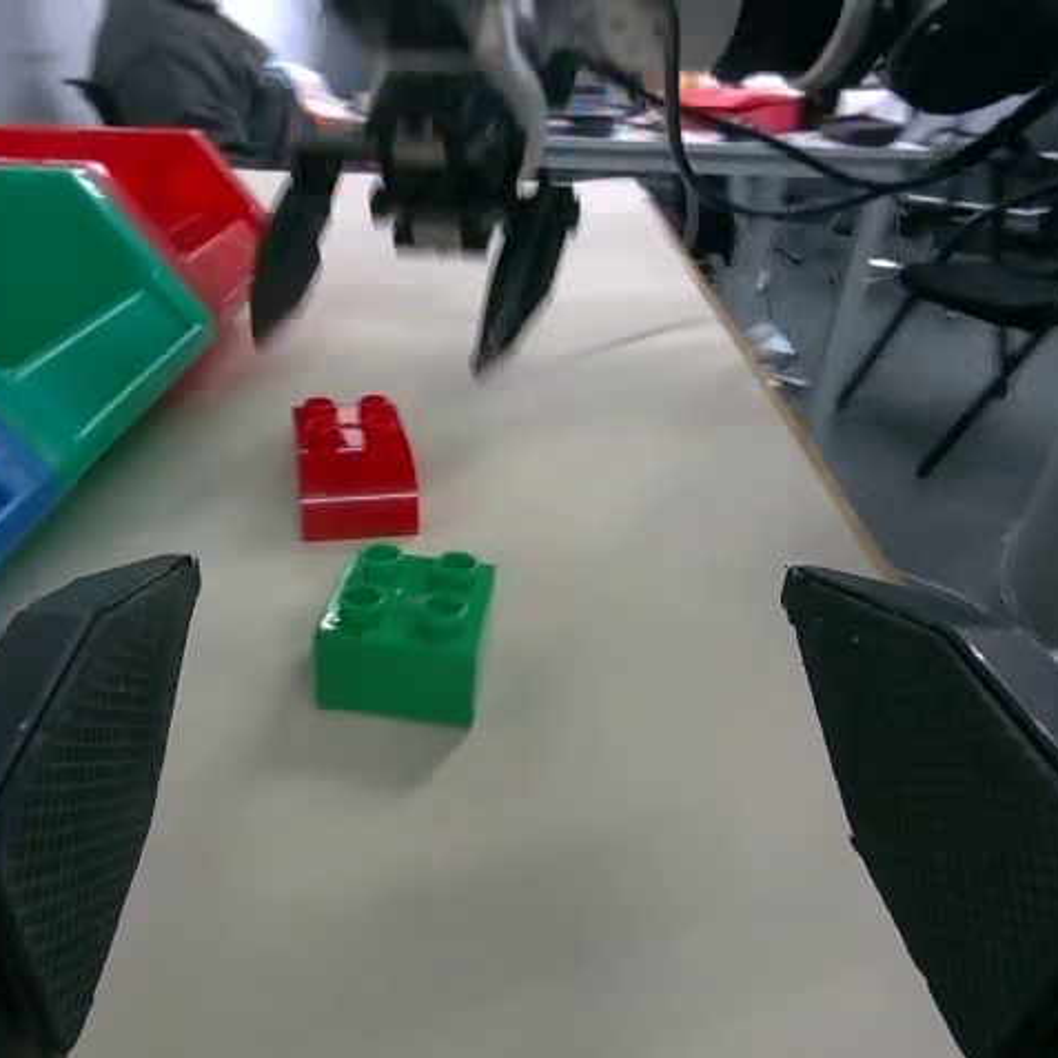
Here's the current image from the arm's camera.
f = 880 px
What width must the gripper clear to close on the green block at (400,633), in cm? 3.2 cm
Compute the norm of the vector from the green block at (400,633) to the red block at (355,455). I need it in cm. Best guess: 8.5 cm.
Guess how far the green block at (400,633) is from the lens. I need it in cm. 17.1 cm or so.
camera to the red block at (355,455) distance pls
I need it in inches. The red block at (355,455) sits about 9.6 in away.
